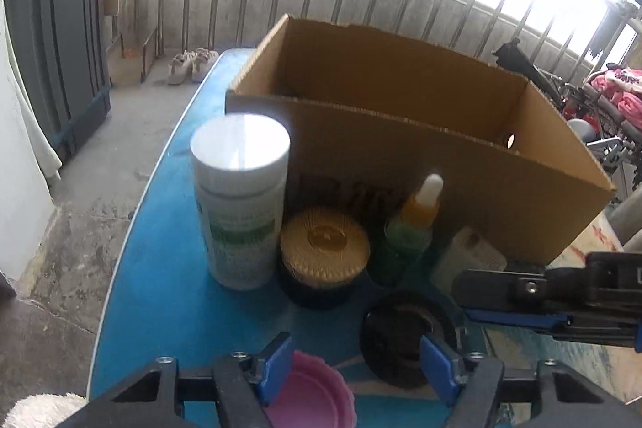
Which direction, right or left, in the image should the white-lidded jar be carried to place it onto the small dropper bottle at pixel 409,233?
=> right
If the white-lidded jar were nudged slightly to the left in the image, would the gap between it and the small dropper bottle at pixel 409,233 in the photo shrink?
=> no
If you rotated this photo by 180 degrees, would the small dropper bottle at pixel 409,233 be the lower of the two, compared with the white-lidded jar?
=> no
